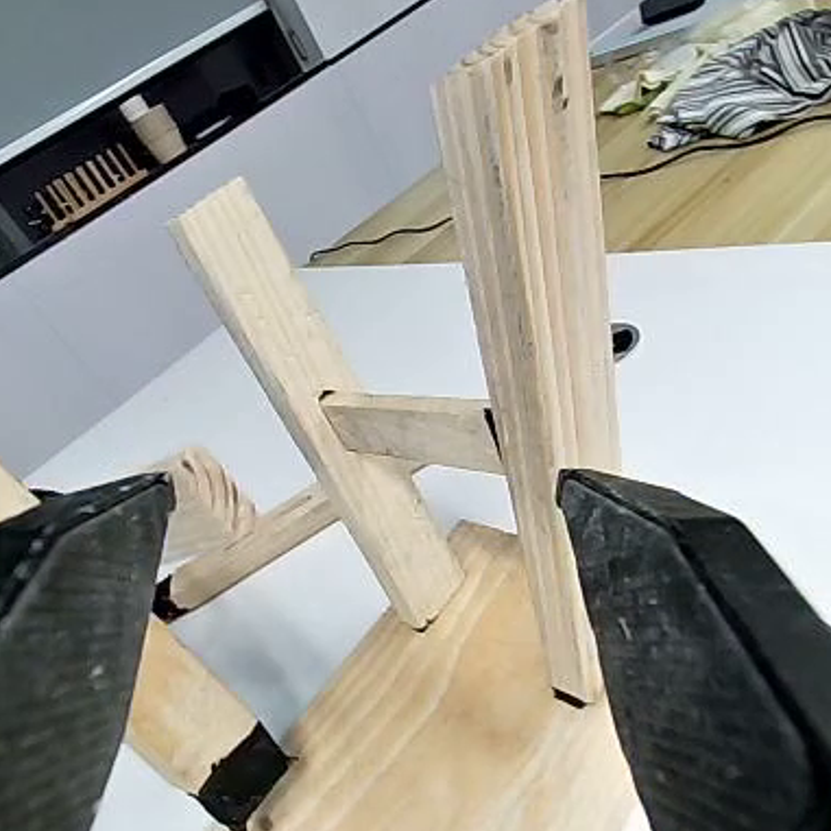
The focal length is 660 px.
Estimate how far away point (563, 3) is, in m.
0.135
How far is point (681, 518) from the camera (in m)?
0.072
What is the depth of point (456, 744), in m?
0.270
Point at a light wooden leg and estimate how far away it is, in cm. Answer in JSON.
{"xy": [513, 110], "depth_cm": 13.7}
